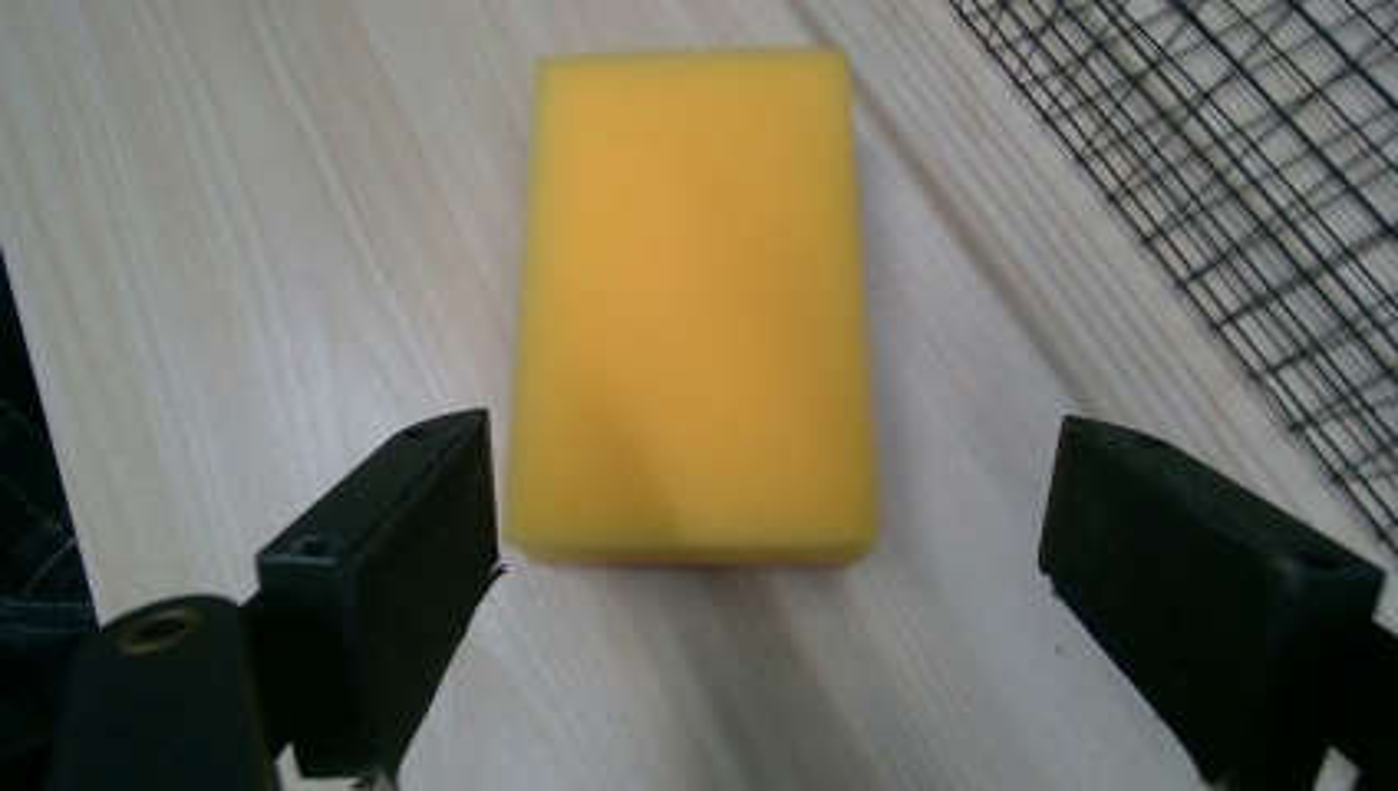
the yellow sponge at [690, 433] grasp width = 0.068 m
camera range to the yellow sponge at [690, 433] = 0.136 m
